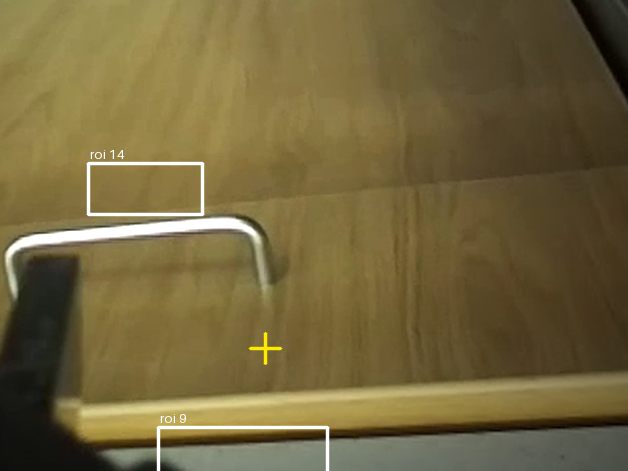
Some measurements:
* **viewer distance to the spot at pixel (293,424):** 40 cm
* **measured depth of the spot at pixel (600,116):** 63 cm
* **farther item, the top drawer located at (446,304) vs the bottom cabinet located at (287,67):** the bottom cabinet
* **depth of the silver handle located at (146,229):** 46 cm
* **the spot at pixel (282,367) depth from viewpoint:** 41 cm
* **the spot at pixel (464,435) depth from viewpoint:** 38 cm
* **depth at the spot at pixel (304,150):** 65 cm
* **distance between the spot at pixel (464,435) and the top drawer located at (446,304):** 7 cm
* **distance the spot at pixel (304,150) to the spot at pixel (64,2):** 46 cm
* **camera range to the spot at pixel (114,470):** 10 cm
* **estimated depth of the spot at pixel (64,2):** 102 cm
